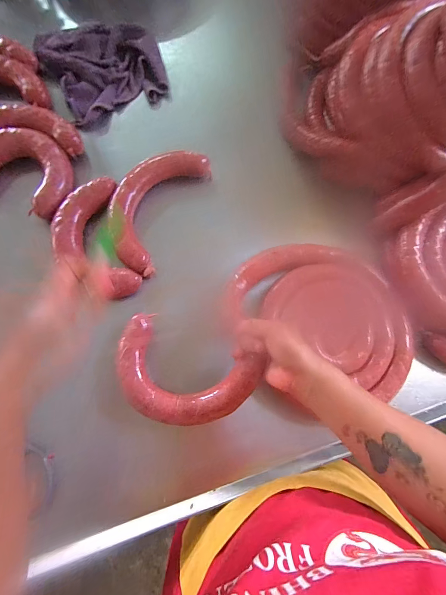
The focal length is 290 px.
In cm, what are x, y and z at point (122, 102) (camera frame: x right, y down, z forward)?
(-19.1, -36.8, 55.0)

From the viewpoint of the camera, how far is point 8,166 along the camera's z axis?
49.3cm

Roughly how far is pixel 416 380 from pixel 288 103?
0.543 metres

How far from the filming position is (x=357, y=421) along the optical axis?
0.302 metres

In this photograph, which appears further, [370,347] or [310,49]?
[310,49]

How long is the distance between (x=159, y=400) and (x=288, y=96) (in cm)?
58.5

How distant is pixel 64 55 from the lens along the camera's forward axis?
0.540 metres

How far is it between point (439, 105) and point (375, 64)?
0.118 meters

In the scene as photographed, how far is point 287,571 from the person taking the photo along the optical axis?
0.212m

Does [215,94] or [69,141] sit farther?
[215,94]

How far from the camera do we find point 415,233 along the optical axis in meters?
0.476

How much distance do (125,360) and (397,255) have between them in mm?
457

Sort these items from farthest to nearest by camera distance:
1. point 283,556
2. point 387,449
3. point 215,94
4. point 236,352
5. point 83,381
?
point 215,94 > point 83,381 > point 236,352 > point 387,449 > point 283,556

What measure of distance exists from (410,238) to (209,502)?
1.638ft

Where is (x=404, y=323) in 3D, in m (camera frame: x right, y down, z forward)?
(0.287, 0.040, 0.459)

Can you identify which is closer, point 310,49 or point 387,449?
point 387,449

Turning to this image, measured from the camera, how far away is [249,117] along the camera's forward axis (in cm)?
56.1

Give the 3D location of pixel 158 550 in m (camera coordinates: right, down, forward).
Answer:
(-0.096, 0.375, 0.432)

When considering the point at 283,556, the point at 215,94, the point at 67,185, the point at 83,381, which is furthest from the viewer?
the point at 215,94

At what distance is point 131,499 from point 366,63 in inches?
30.22

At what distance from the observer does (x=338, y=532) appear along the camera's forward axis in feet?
0.821

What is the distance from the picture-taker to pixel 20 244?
52.7cm

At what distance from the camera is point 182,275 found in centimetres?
56.5
